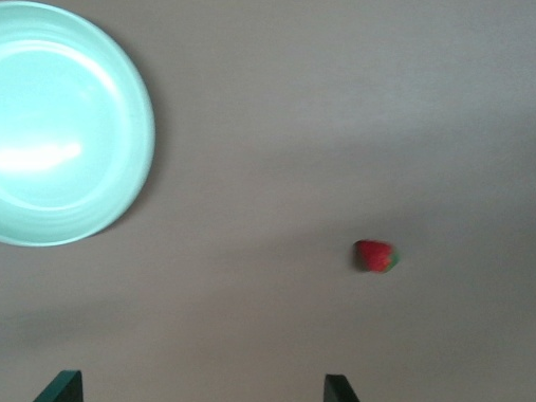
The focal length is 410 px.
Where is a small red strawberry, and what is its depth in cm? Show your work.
Location: (375, 255)
Edge pixels: (376, 241), (376, 271)
Span in pixels = 271 - 241 = 30 px
True span ≈ 2.9 cm
Distance = focal length × true span / span in pixels = 410 × 2.9 / 30 = 39.6 cm
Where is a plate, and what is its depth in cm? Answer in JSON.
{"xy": [28, 114], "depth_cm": 35.7}
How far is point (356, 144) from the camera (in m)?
0.393
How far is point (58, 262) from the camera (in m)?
0.389
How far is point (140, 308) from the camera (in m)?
0.404
